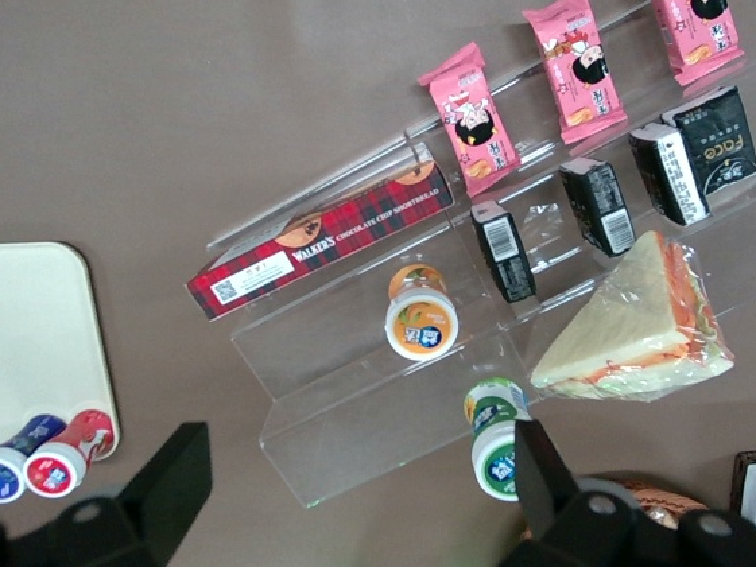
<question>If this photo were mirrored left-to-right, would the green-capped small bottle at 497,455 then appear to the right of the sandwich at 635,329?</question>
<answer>yes</answer>
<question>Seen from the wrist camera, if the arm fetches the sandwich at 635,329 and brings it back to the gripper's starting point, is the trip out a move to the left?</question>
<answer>no</answer>
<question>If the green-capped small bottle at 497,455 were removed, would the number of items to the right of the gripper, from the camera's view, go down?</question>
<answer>yes</answer>
